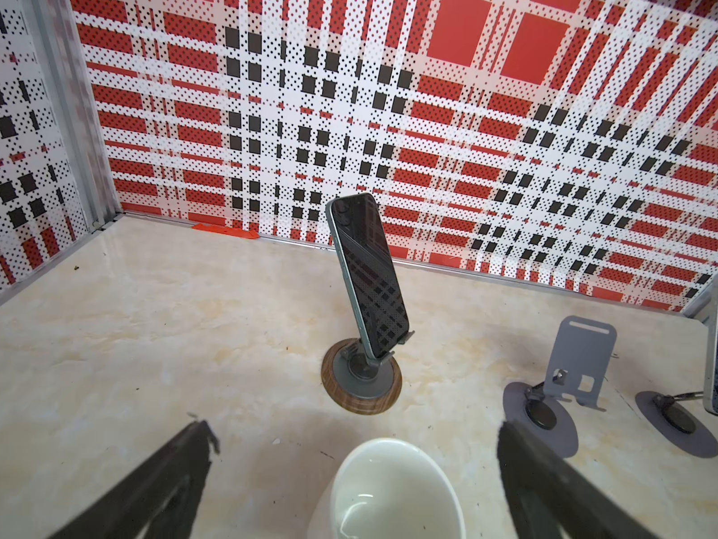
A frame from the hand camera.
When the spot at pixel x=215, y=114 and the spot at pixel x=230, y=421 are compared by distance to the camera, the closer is the spot at pixel x=230, y=421.
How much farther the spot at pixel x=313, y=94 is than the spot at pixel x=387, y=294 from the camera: 151 mm.
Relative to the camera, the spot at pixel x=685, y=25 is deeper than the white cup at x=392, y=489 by 198 mm.
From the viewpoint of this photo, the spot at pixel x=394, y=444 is 204 mm away.
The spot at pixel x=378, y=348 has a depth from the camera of 287 mm.
